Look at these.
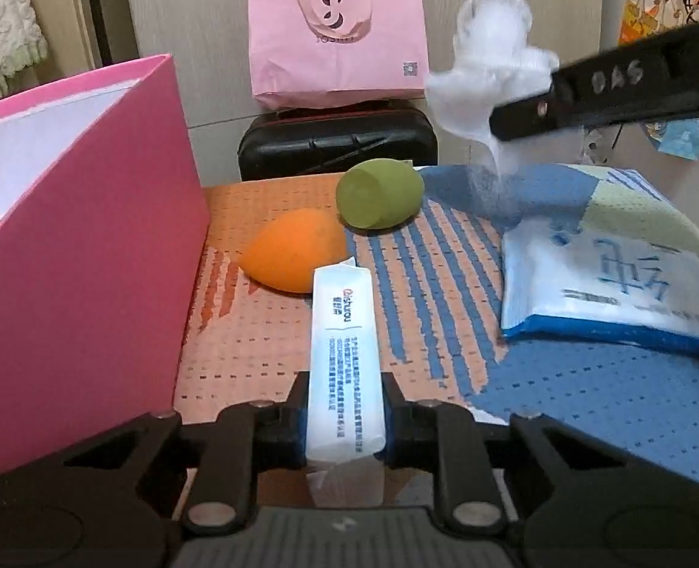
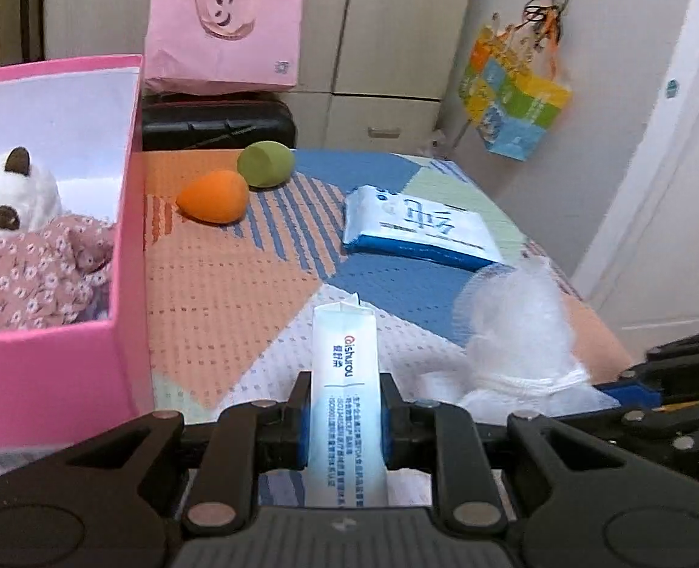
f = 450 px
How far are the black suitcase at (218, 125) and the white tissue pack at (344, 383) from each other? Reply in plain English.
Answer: The black suitcase at (218, 125) and the white tissue pack at (344, 383) sit about 79.2 cm from each other.
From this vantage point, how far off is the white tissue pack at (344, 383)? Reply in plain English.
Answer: Along the camera's viewing axis, the white tissue pack at (344, 383) is 12.6 cm out.
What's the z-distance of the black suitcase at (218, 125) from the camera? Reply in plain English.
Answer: The black suitcase at (218, 125) appears at a camera distance of 80.3 cm.
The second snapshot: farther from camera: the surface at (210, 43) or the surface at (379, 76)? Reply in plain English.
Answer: Seen from the camera, of the surface at (210, 43) and the surface at (379, 76) the further one is the surface at (379, 76).
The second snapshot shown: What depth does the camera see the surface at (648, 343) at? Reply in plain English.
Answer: From the lens, the surface at (648, 343) is about 112.2 cm away.
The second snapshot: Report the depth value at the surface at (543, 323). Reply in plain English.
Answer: The distance from the camera to the surface at (543, 323) comes out to 15.7 cm.
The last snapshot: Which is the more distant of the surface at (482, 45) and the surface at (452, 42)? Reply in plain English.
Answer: Looking at the surface at (482, 45) and the surface at (452, 42), the one further back is the surface at (452, 42).
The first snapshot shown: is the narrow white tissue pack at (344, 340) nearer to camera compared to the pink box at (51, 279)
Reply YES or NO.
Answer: NO
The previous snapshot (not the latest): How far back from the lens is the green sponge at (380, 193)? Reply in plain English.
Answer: The distance from the camera to the green sponge at (380, 193) is 23.8 cm.
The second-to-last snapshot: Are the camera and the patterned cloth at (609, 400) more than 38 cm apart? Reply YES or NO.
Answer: NO
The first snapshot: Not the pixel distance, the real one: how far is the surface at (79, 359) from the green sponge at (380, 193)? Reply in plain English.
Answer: Between the surface at (79, 359) and the green sponge at (380, 193), the distance is 17.5 cm.
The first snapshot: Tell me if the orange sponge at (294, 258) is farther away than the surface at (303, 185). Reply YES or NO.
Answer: NO
